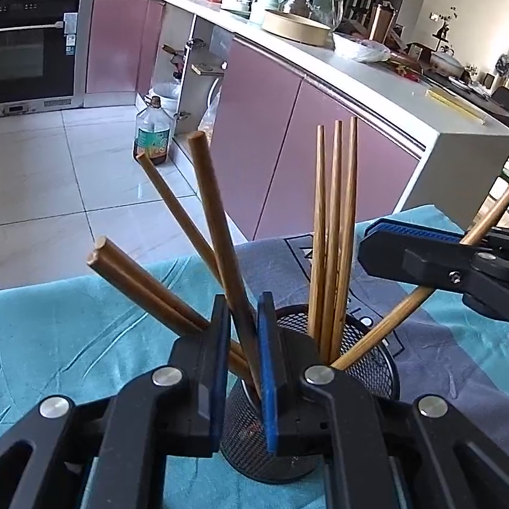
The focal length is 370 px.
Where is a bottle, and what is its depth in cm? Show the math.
Position in the image: (154, 125)
Opposite edges: (135, 127), (172, 132)
Size in pixels = √((172 - 135)² + (132 - 127)²) = 37 px
Physical size ≈ 17.9 cm
Depth = focal length × physical size / size in pixels = 370 × 17.9 / 37 = 179.0 cm
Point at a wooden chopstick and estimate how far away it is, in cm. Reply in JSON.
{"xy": [490, 220], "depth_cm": 13.5}
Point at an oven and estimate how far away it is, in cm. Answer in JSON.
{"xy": [18, 42], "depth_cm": 163.1}
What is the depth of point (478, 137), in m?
0.74
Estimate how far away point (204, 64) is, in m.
1.60
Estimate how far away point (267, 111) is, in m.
1.10
